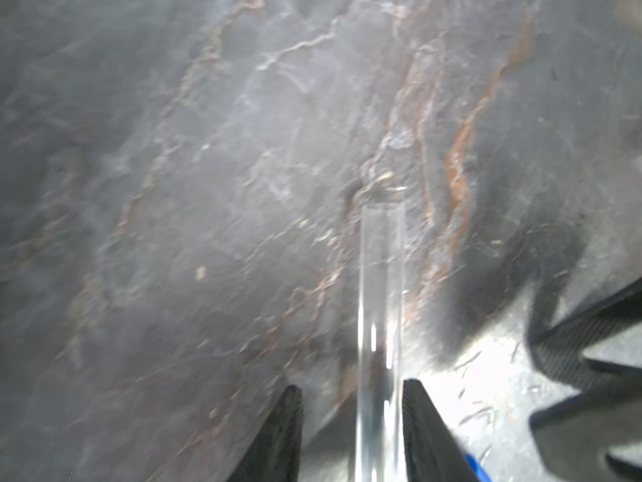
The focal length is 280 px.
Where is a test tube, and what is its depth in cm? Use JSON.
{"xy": [383, 208], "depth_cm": 10.5}
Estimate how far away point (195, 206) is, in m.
0.10
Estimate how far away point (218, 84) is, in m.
0.10
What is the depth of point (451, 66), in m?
0.11
